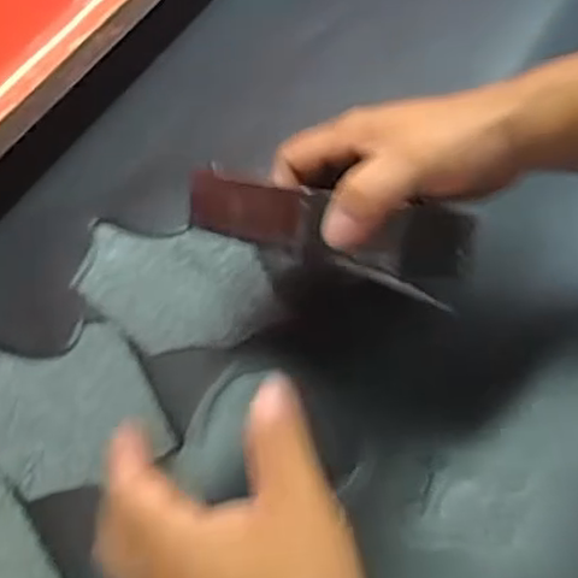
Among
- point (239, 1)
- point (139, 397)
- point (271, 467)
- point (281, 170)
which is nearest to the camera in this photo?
point (271, 467)

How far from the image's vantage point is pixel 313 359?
0.479m

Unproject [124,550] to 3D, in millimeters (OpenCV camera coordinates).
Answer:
(-63, 100, 325)

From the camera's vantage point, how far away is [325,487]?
308 millimetres

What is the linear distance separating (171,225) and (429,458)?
0.714ft

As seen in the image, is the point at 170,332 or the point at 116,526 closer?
the point at 116,526

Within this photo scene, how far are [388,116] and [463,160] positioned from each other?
46 mm

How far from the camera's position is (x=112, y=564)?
1.095 feet

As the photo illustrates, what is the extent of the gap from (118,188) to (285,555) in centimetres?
33.5

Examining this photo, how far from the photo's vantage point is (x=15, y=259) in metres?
0.537

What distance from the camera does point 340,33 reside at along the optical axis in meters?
0.626

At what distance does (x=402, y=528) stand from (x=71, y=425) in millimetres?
191

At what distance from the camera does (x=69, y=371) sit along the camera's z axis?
49.0 centimetres

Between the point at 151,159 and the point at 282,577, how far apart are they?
1.172 feet

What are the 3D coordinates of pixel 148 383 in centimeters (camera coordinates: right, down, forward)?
(-8.1, 5.3, 47.6)

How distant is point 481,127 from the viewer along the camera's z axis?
14.70 inches

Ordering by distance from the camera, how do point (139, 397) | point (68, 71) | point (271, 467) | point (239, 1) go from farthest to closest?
point (239, 1)
point (68, 71)
point (139, 397)
point (271, 467)

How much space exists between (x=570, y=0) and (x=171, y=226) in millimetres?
352

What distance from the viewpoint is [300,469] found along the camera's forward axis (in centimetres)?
31.3

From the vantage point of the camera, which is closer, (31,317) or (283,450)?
(283,450)

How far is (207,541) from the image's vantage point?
30.6cm

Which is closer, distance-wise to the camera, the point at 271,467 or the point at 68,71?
the point at 271,467

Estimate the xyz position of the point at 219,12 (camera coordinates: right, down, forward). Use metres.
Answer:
(-0.055, -0.221, 0.631)
